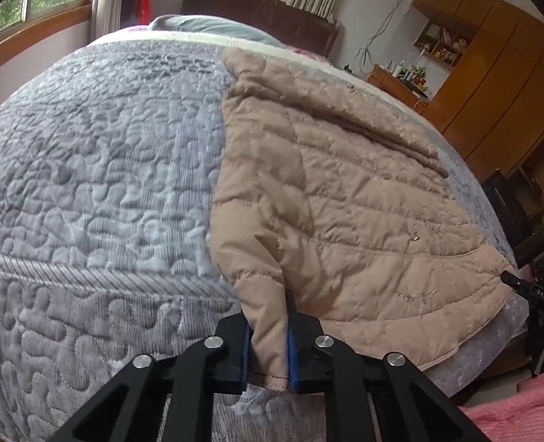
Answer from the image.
<question>Quick one: the point at [165, 126] or the point at [350, 329], which is farther out from the camera? Answer in a sentence.</question>
<answer>In terms of distance to the camera, between the point at [350, 329] and the point at [165, 126] the larger belongs to the point at [165, 126].</answer>
<question>depth from camera for the point at [279, 33]
Answer in a sentence.</question>
<answer>Relative to the camera, the point at [279, 33] sits at a depth of 207.9 centimetres.</answer>
<question>Depth estimate for the bed at [75, 167], please. Answer in a sentence.</question>
<answer>From the lens, the bed at [75, 167] is about 17.2 centimetres away.</answer>
<question>Find the distance between the jacket at [344, 205] and the camera. Answer in a sentence.</question>
<answer>The distance from the camera to the jacket at [344, 205] is 23.3 centimetres.</answer>
<question>I'd like the distance from the camera to the point at [326, 146]. Answer in a sentence.</question>
<answer>From the viewpoint of this photo, the point at [326, 146] is 27.6 centimetres away.</answer>
<question>Find the distance between the point at [445, 95] and the camera. Answer in a sentence.</question>
<answer>The point at [445, 95] appears at a camera distance of 150.5 centimetres.</answer>
<question>What is the Euclidean distance between the point at [326, 146] and the bed at [75, 167]? Answer in a sentence.</question>
<answer>The estimated distance from the bed at [75, 167] to the point at [326, 146] is 28.5 centimetres.</answer>
